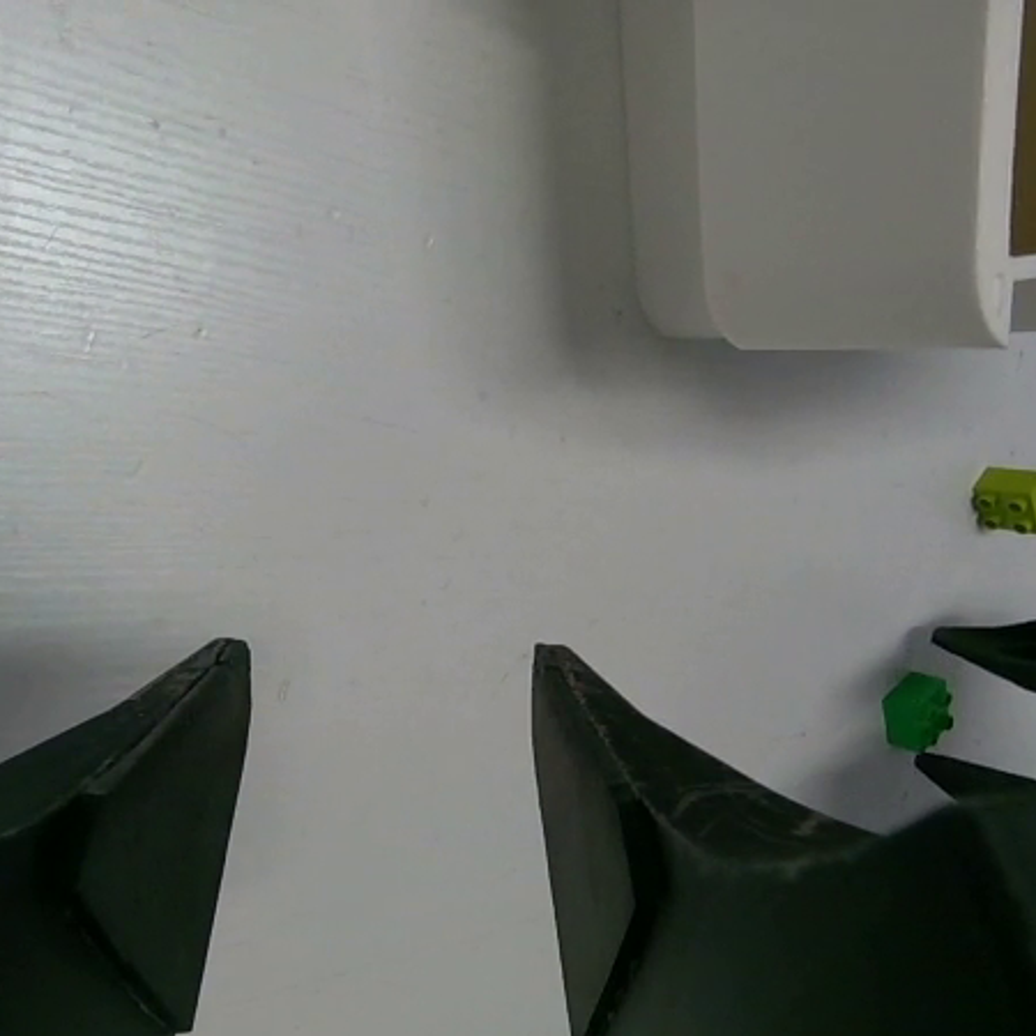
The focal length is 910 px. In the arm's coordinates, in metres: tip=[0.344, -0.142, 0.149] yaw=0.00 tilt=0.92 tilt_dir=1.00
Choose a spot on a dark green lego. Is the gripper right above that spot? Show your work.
Dark green lego: at (915, 707)
Spot straight below the gripper: (131, 562)
Offset right in the image ~ 0.416 m
Offset up in the image ~ -0.114 m
Image right, in the arm's axes = (cos(yaw), sin(yaw)) = (cos(0.00), sin(0.00)) = (1.000, 0.000)
Image up, in the arm's axes = (-sin(yaw), cos(yaw)) = (0.000, 1.000)
Move = offset right * image right + offset up * image up = 0.416 * (1.000, 0.000) + (-0.114) * (0.000, 1.000) = (0.416, -0.114) m
New position = tip + move = (0.344, -0.142) + (0.416, -0.114) = (0.760, -0.256) m
Distance to move = sqrt(0.416**2 + (-0.114)**2) = 0.431 m
Lined up (within 0.02 m)? 0.431 >= 0.02, so no
